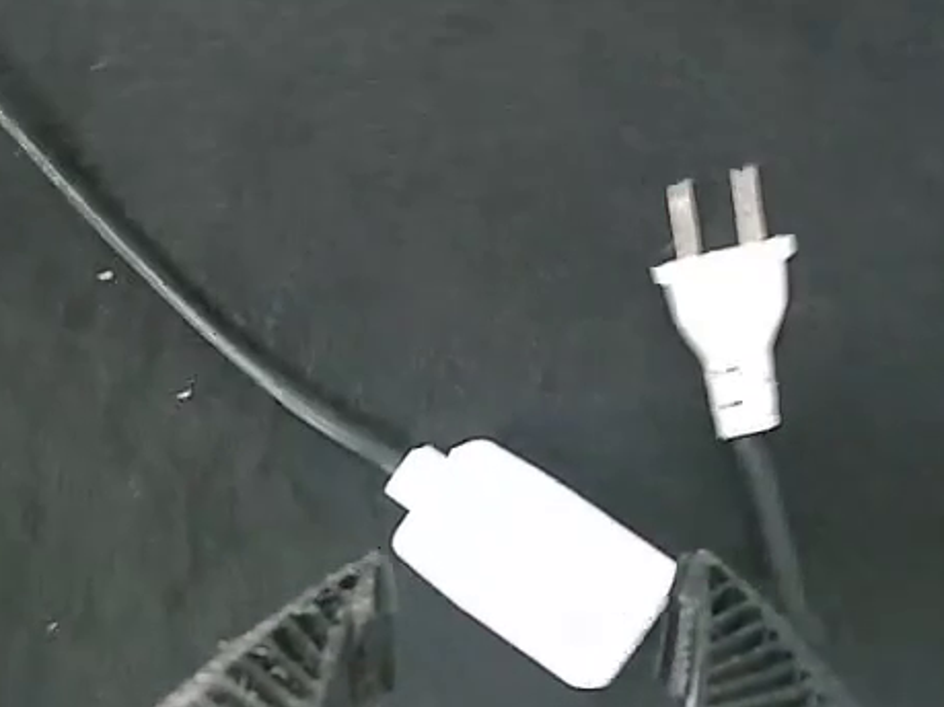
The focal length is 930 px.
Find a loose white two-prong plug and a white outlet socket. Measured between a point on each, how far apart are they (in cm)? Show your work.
Loose white two-prong plug: pixel (727, 319), depth: about 19.1 cm
White outlet socket: pixel (531, 562), depth: about 18.3 cm
Gap in the image plane: about 6.3 cm
Depth gap = 19.1 - 18.3 = 0.8 cm
Distance = sqrt(gap in the image plane^2 + depth gap^2) = sqrt(6.3^2 + 0.8^2) = 6.4 cm
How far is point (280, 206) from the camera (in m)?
0.197
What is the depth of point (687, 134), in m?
0.194
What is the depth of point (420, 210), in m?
0.196
